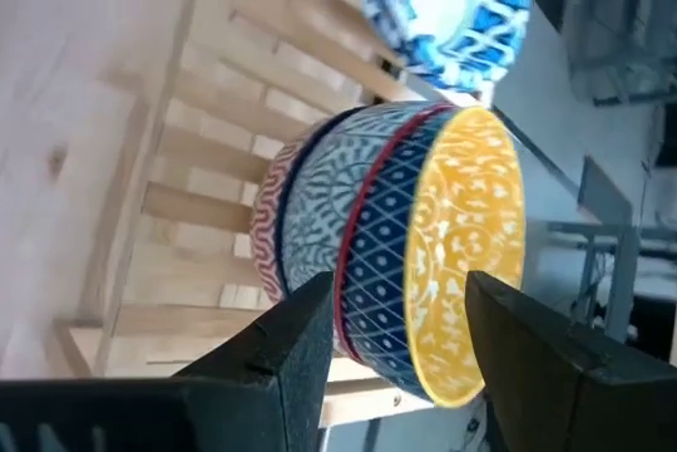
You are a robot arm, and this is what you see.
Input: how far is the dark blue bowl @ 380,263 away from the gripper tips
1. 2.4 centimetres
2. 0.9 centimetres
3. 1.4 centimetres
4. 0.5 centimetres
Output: 1.
